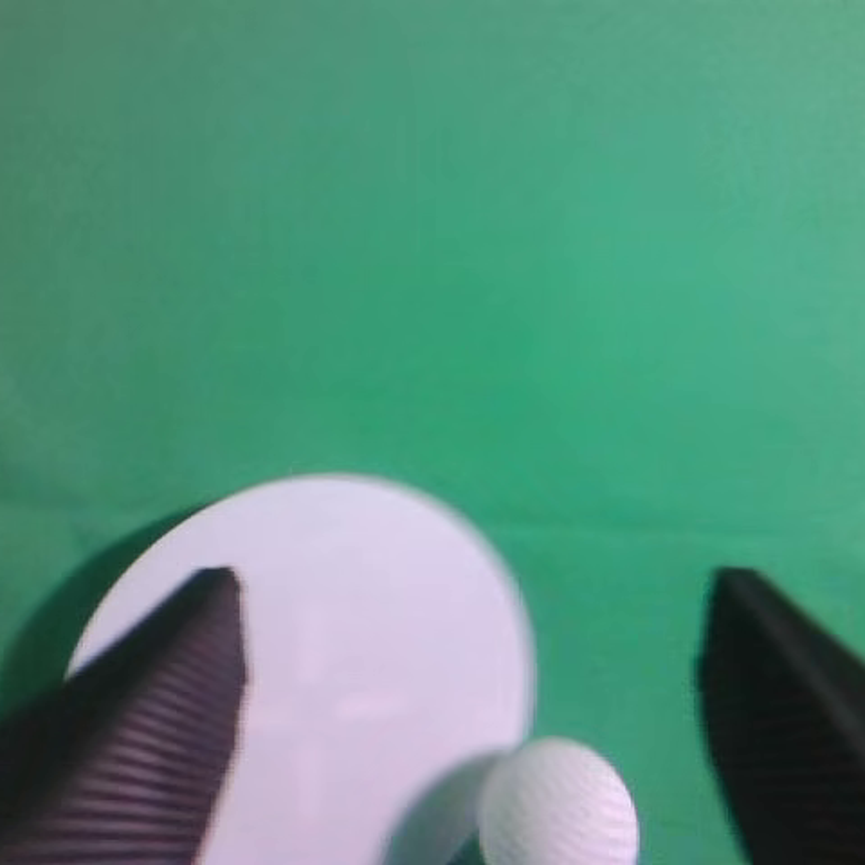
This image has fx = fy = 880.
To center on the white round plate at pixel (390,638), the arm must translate left.
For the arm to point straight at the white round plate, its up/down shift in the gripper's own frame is 6.9 centimeters down.
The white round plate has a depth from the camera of 23.3 centimeters.
